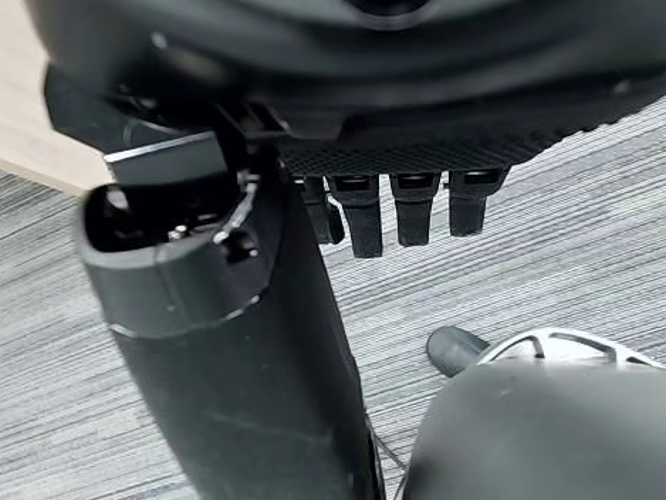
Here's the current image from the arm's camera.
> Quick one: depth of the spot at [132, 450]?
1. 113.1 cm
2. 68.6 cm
2.
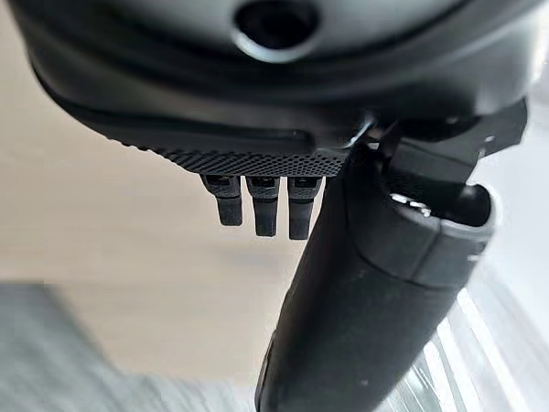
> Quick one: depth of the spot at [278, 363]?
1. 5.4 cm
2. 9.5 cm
2.
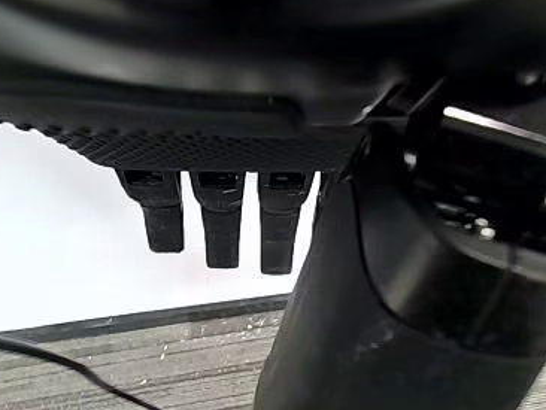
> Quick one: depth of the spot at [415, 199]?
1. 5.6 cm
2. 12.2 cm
1.
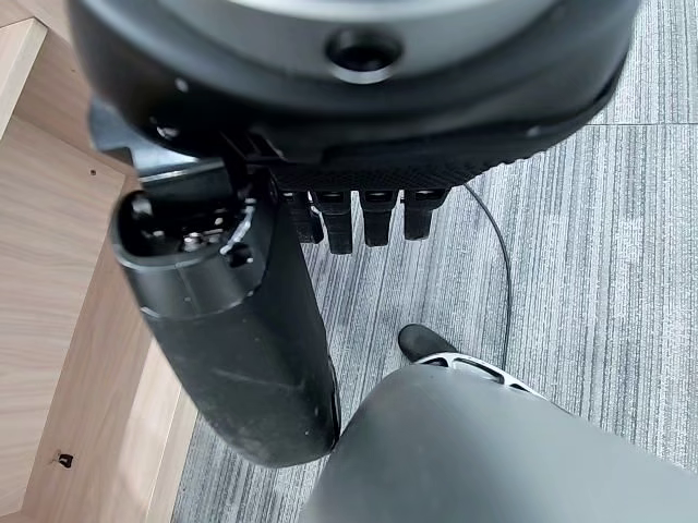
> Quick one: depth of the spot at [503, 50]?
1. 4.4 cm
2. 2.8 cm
1.
